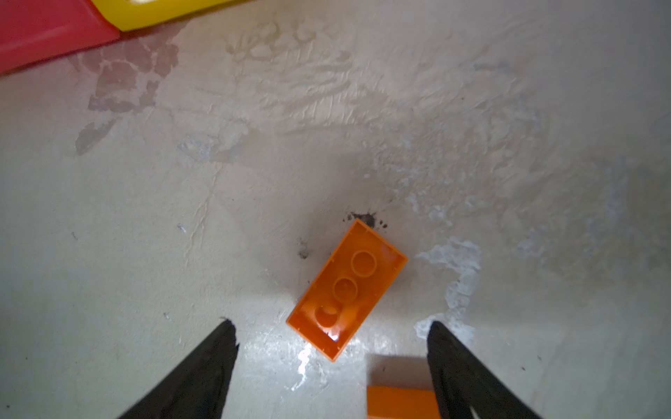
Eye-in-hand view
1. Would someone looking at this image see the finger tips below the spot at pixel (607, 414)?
no
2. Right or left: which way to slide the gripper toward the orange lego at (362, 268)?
right
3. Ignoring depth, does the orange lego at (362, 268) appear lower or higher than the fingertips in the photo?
higher
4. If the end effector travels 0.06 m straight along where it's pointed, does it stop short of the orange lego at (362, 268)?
no
